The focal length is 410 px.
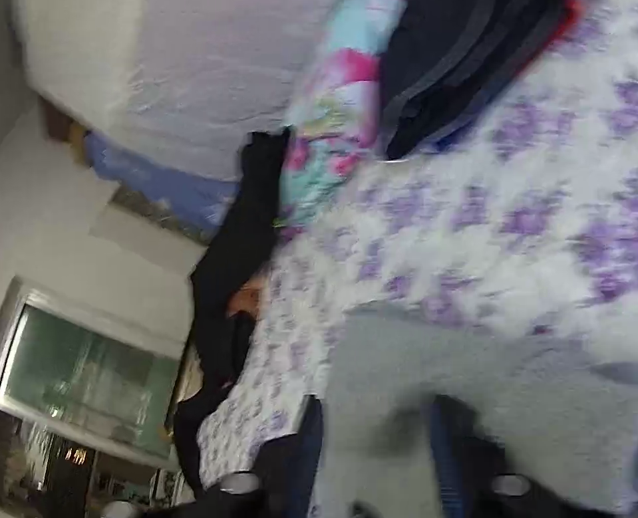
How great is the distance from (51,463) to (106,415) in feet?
1.427

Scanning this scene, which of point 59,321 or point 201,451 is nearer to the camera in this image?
point 201,451

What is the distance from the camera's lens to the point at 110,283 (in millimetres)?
1867

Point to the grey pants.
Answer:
(510, 395)

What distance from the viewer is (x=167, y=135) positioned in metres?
1.287

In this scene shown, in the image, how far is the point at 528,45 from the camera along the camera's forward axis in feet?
0.909

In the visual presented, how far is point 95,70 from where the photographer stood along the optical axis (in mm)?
1091

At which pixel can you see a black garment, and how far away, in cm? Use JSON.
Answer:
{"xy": [231, 276], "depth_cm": 99.6}

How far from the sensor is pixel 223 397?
979 mm

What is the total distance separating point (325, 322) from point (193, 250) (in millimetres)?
1708

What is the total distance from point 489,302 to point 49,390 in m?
2.162

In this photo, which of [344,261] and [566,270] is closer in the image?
[566,270]

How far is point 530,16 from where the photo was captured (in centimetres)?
25.5

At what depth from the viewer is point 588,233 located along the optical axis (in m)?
0.187

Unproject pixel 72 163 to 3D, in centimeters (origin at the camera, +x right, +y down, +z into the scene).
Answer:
(-135.0, -54.1, 189.4)

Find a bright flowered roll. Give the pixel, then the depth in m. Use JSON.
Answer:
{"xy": [337, 103], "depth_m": 0.606}

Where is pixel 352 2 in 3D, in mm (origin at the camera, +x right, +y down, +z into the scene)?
(48, -541, 740)

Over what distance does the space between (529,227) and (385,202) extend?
255mm

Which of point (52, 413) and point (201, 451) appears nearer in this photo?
point (201, 451)

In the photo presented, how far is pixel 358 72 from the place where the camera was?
2.058 ft
